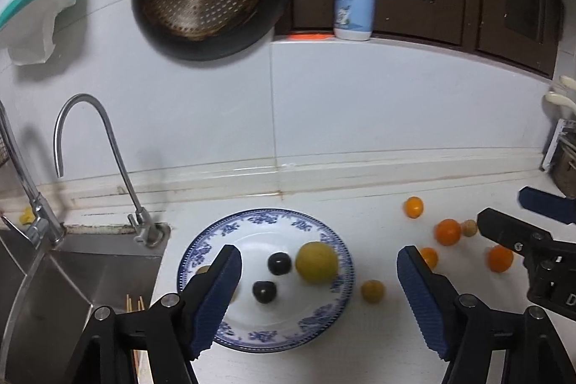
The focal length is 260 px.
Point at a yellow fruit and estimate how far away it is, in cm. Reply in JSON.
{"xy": [316, 263], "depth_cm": 27.3}
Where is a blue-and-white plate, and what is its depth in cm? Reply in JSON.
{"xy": [302, 310], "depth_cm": 26.1}
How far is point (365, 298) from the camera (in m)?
0.274
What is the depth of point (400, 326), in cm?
24.6
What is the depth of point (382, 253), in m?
0.338
